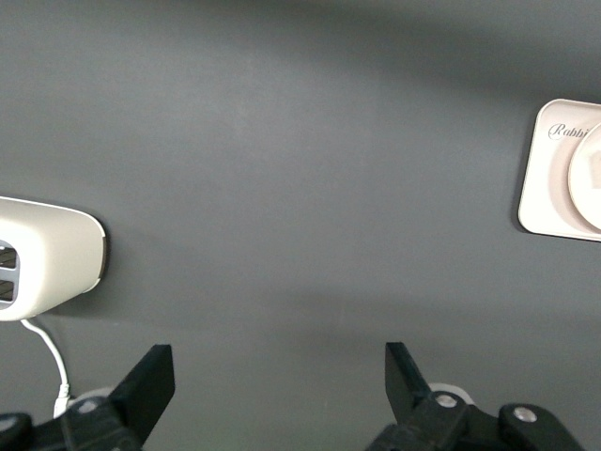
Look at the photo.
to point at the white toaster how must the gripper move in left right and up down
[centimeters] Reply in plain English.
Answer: The end effector points straight at the white toaster after shifting 30.8 cm left and 0.1 cm up.
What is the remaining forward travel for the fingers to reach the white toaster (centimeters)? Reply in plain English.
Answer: The forward offset of the white toaster from the gripper's fingertips along the gripper's pointing direction is 28.5 cm.
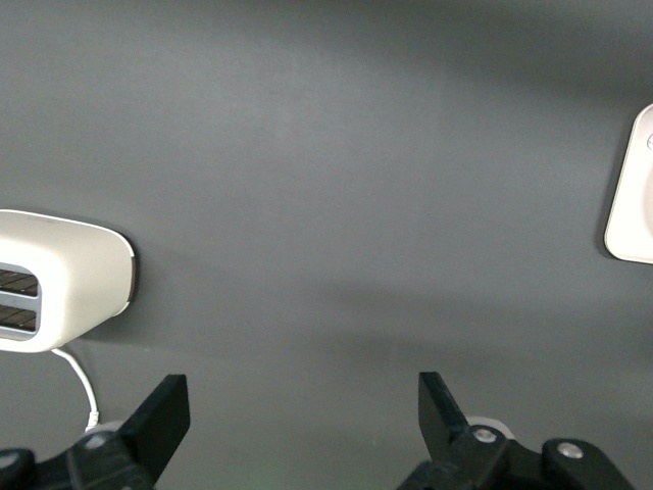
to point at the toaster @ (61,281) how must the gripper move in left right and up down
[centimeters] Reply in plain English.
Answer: The end effector points straight at the toaster @ (61,281) after shifting 28.6 cm left and 0.3 cm up.
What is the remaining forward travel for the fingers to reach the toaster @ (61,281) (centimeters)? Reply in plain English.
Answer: The forward offset of the toaster @ (61,281) from the gripper's fingertips along the gripper's pointing direction is 26.9 cm.
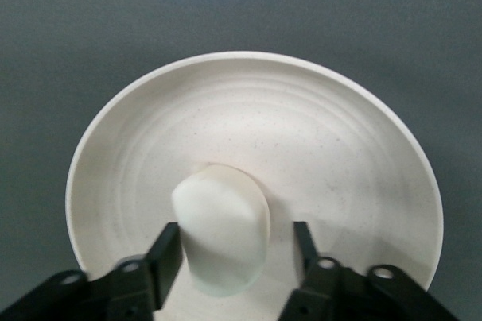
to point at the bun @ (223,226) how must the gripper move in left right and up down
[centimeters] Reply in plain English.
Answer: The end effector points straight at the bun @ (223,226) after shifting 0.6 cm left and 2.0 cm up.
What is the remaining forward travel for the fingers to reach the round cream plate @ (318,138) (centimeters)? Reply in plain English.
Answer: The forward offset of the round cream plate @ (318,138) from the gripper's fingertips along the gripper's pointing direction is 0.8 cm.
